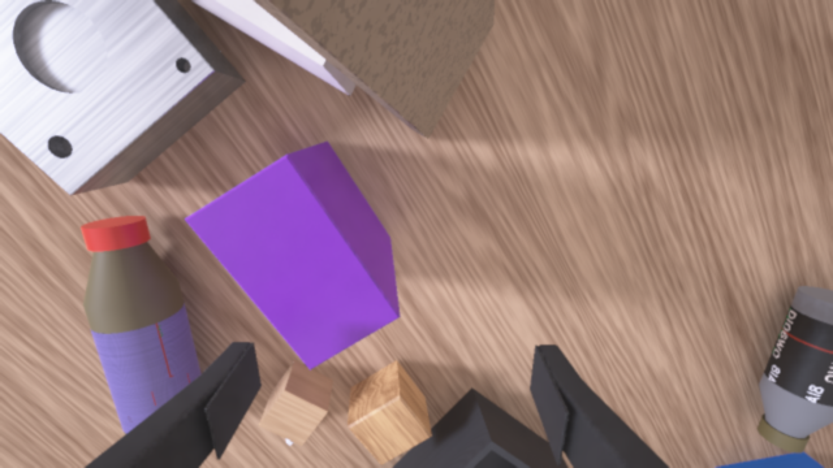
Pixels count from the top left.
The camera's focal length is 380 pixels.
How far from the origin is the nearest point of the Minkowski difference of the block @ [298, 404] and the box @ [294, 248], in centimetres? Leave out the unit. 8.0
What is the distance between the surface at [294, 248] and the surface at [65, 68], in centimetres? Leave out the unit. 15.3
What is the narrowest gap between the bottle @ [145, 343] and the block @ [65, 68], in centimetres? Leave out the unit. 1.9
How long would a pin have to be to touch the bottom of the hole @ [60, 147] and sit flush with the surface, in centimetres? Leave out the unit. 0.9
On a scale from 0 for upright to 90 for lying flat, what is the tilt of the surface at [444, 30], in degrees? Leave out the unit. 19
